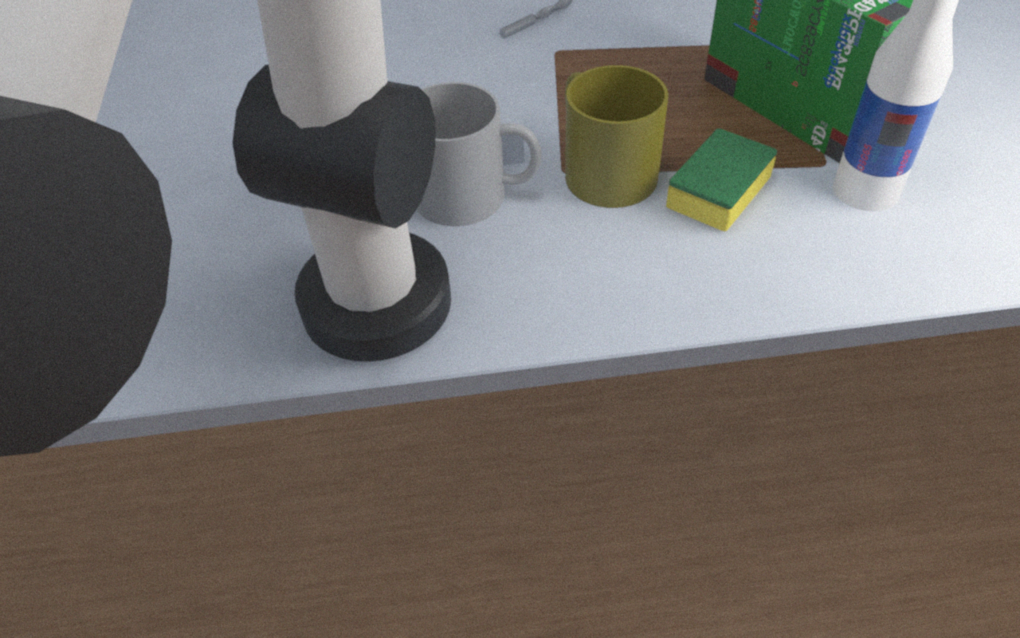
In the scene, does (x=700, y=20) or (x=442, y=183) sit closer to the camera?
(x=442, y=183)

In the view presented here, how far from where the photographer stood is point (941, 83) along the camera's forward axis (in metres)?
0.667

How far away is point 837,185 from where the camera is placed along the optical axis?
2.548 feet

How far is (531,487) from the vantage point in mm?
1480

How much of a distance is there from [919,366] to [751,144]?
1.051 m

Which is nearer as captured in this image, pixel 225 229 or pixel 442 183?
pixel 442 183

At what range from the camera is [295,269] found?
2.444ft

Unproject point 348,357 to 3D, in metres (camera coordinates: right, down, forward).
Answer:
(-0.130, 0.031, 0.666)

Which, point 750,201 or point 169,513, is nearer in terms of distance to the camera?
point 750,201

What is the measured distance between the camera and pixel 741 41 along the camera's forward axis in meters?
0.841

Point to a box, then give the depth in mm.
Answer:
[801, 61], 789 mm

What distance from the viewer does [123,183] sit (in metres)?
0.245

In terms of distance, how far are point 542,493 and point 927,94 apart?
38.65 inches

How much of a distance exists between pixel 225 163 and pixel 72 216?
65.8 centimetres

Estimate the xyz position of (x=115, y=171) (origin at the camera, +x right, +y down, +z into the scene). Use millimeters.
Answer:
(-115, -43, 241)

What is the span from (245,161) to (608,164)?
0.327 metres

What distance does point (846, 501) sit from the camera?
143.8 cm

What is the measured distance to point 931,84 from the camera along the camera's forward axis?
664 millimetres
